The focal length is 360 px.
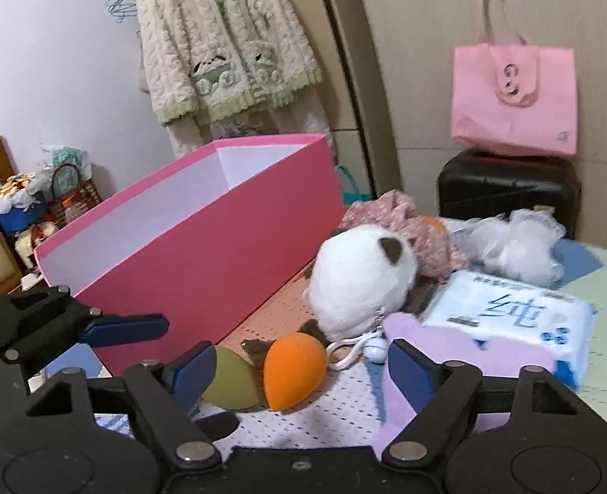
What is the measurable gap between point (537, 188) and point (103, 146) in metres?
1.576

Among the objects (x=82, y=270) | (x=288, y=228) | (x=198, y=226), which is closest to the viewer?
(x=198, y=226)

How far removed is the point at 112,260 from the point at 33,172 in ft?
3.730

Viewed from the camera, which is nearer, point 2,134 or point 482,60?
point 482,60

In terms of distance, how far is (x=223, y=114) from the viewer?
1013mm

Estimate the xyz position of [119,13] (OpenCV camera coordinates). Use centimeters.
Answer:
(-72.6, -94.6, 108.3)

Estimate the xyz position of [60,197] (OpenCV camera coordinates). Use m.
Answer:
(-0.954, -0.208, 1.179)

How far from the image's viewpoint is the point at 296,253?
0.353 metres

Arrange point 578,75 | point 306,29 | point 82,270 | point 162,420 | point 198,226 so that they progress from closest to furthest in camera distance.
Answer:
point 162,420
point 198,226
point 82,270
point 578,75
point 306,29

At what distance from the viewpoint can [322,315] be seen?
9.83 inches

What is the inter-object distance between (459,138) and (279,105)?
0.599m

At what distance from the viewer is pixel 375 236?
24.0 cm

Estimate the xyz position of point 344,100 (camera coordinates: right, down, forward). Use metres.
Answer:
(0.150, -0.533, 1.239)

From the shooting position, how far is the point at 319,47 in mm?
1152

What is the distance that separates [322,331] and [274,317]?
0.063 meters

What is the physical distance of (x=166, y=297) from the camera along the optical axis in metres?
0.254

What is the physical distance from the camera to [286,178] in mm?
324

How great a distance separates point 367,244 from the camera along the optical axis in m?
0.238

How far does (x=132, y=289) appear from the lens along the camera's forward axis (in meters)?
0.232

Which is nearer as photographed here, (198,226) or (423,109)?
(198,226)

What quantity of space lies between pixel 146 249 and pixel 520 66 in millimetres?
862

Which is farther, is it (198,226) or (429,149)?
(429,149)

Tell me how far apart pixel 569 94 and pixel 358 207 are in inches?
27.03
